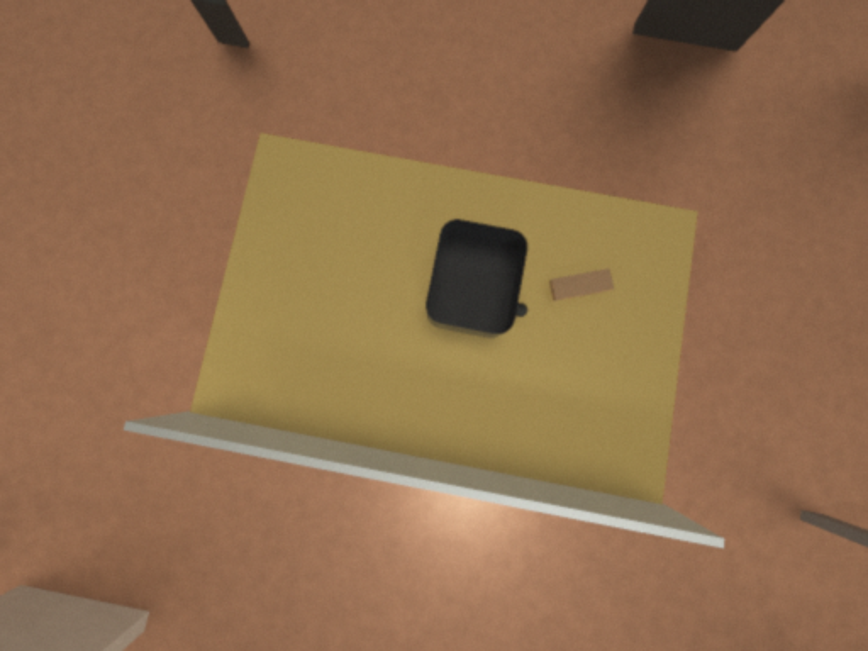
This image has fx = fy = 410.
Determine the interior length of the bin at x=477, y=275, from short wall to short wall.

~28.7 cm

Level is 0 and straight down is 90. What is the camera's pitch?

~84°

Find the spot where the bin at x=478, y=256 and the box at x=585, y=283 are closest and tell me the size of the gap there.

~9.8 cm

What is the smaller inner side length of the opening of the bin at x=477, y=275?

~23.8 cm

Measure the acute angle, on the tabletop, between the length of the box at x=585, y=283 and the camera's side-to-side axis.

~10°

